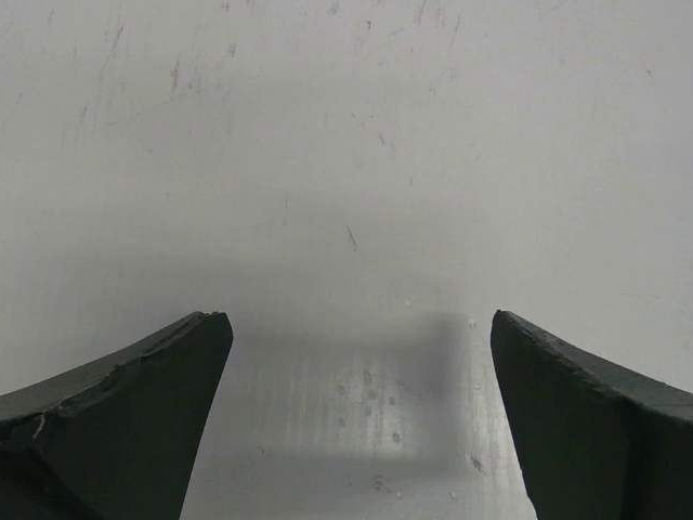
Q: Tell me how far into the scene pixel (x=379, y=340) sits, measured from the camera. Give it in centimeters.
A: 18.6
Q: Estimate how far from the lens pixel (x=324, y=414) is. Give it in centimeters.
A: 17.5
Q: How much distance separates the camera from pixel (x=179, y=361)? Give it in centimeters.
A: 11.5
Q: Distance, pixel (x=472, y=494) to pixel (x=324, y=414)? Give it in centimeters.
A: 6.2
